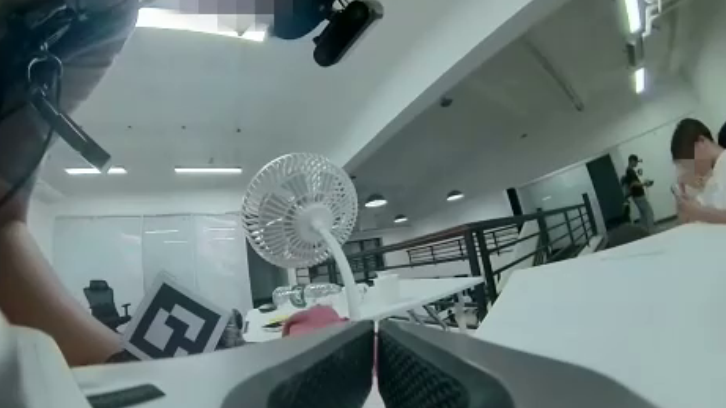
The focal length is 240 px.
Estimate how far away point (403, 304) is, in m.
0.64
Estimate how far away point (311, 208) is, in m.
0.27
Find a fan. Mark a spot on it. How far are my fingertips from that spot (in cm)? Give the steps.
Where the fingertips would meet: at (360, 310), depth ≈ 10.7 cm
Fan: at (301, 205), depth ≈ 26.4 cm
Ahead = object depth − fingertip depth = 26.4 − 10.7 = 15.7 cm
Right of the fingertips ≈ -7.8 cm
Down from the fingertips ≈ -4.6 cm
Straight-line distance = √(ahead² + right² + down²) = √(15.7² + (-7.8)² + (-4.6)²) = 18.1 cm
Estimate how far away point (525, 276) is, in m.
0.62
